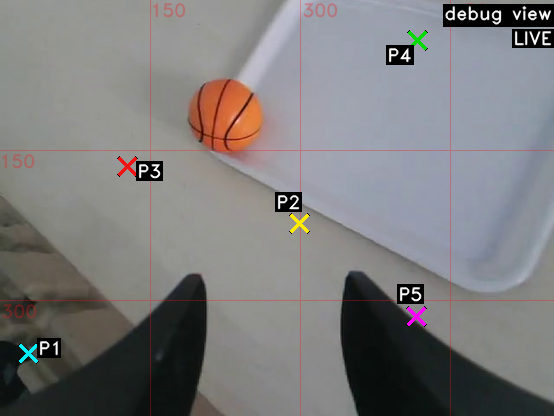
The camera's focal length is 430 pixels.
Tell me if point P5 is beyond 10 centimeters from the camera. Yes.
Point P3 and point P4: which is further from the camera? Point P3, by depth.
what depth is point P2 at It's 33.3 centimeters away.
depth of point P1 I'd estimate 34.0 centimeters.
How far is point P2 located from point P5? Roughly 10.7 centimeters.
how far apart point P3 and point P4 It's about 28.5 centimeters.
